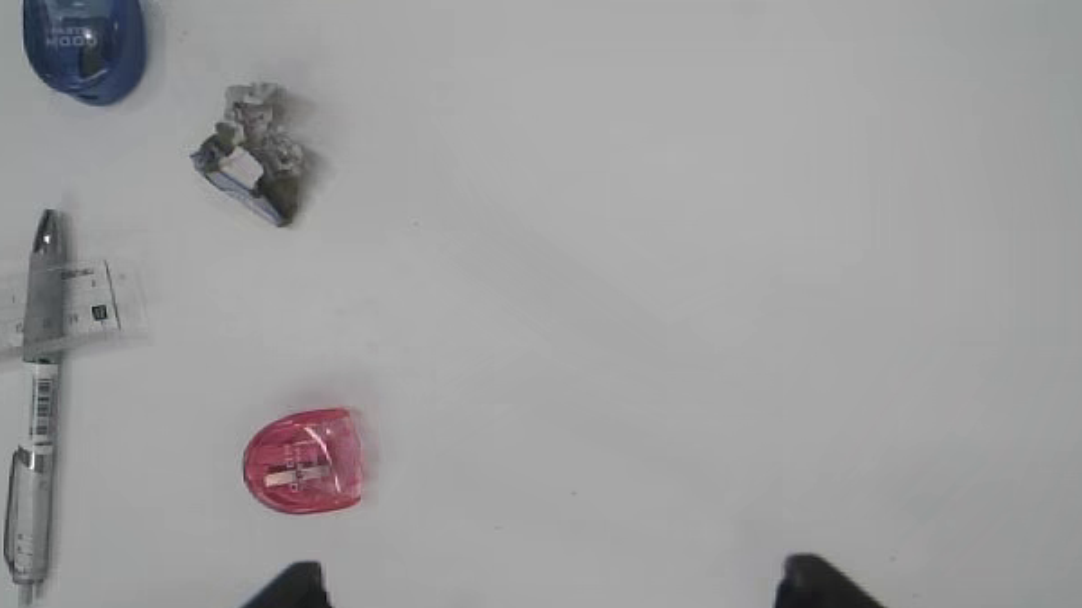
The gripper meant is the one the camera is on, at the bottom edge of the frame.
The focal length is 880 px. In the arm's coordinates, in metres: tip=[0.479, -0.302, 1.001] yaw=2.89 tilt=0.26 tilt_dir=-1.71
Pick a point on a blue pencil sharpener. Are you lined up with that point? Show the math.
Blue pencil sharpener: at (85, 46)
Where the gripper would land: (553, 368)
Offset right in the image ≈ -0.160 m
Offset up in the image ≈ 0.114 m
Image right, in the arm's axes = (cos(yaw), sin(yaw)) = (cos(2.89), sin(2.89)) = (-0.969, 0.249)
Image up, in the arm's axes = (-sin(yaw), cos(yaw)) = (-0.249, -0.969)
Move = offset right × image right + offset up × image up = -0.160 × (-0.969, 0.249) + 0.114 × (-0.249, -0.969) = (0.127, -0.150) m
New position = tip + move = (0.479, -0.302) + (0.127, -0.150) = (0.606, -0.452) m
Distance to move = √(0.127² + (-0.150)²) = 0.197 m
Lined up (within 0.02 m)? 0.197 ≥ 0.02, so no
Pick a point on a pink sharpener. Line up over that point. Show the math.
Pink sharpener: at (302, 460)
Where the gripper would land: (553, 368)
Offset right in the image ≈ -0.091 m
Offset up in the image ≈ -0.032 m
Image right, in the arm's axes = (cos(yaw), sin(yaw)) = (cos(2.89), sin(2.89)) = (-0.969, 0.249)
Image up, in the arm's axes = (-sin(yaw), cos(yaw)) = (-0.249, -0.969)
Move = offset right × image right + offset up × image up = -0.091 × (-0.969, 0.249) + (-0.032) × (-0.249, -0.969) = (0.096, 0.008) m
New position = tip + move = (0.479, -0.302) + (0.096, 0.008) = (0.575, -0.294) m
Distance to move = √(0.096² + 0.008²) = 0.096 m
Lined up before the move (within 0.02 m)? 0.096 ≥ 0.02, so no
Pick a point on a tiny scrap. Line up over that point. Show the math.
Tiny scrap: at (249, 161)
Where the gripper would land: (553, 368)
Offset right in the image ≈ -0.104 m
Offset up in the image ≈ 0.074 m
Image right, in the arm's axes = (cos(yaw), sin(yaw)) = (cos(2.89), sin(2.89)) = (-0.969, 0.249)
Image up, in the arm's axes = (-sin(yaw), cos(yaw)) = (-0.249, -0.969)
Move = offset right × image right + offset up × image up = -0.104 × (-0.969, 0.249) + 0.074 × (-0.249, -0.969) = (0.082, -0.098) m
New position = tip + move = (0.479, -0.302) + (0.082, -0.098) = (0.561, -0.400) m
Distance to move = √(0.082² + (-0.098)²) = 0.128 m
Lined up before the move (within 0.02 m)? 0.128 ≥ 0.02, so no
